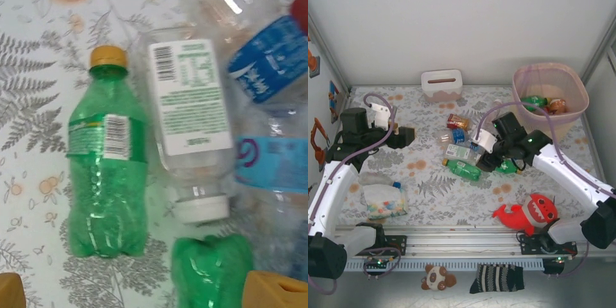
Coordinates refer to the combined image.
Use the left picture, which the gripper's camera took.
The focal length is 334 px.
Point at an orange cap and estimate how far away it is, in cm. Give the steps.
Location: (108, 56)
Opposite edges: (90, 56), (125, 56)
Span in pixels = 125 - 90 = 35 px
Real span ≈ 2.7 cm
Distance from the camera = focal length × real span / span in pixels = 334 × 2.7 / 35 = 25.8 cm
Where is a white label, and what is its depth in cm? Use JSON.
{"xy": [190, 126], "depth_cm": 25.8}
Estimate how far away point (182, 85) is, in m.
0.263
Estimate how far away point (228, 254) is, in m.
0.238
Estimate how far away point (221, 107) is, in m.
0.263
